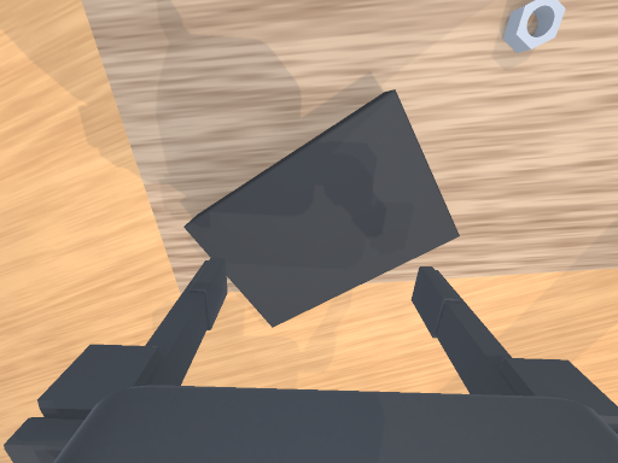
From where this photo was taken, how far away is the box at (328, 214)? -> Looks like 15.5 centimetres.
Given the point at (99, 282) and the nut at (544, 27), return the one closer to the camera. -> The nearer one is the nut at (544, 27).
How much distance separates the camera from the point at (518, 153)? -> Around 16.3 centimetres.
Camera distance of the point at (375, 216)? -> Close to 15.6 centimetres.
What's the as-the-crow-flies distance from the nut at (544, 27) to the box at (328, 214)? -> I'd say 14.0 centimetres.
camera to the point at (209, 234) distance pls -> About 16.1 centimetres from the camera.
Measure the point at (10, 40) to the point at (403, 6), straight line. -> Looks like 20.5 centimetres.
